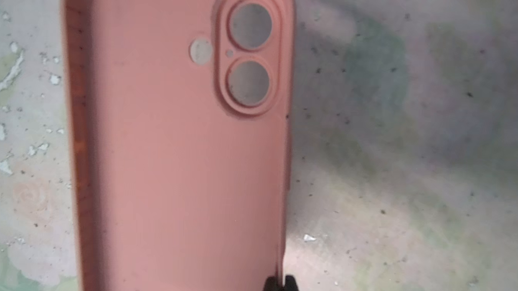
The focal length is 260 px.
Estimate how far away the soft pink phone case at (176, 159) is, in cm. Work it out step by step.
Real size ≈ 8.5 cm
Opposite edges: (72, 159), (289, 159)
Size in pixels = 289 - 72 = 217 px
Distance = focal length × real size / size in pixels = 260 × 8.5 / 217 = 10.2 cm
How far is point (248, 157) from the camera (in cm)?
9.7
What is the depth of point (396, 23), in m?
0.127
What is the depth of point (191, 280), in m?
0.110
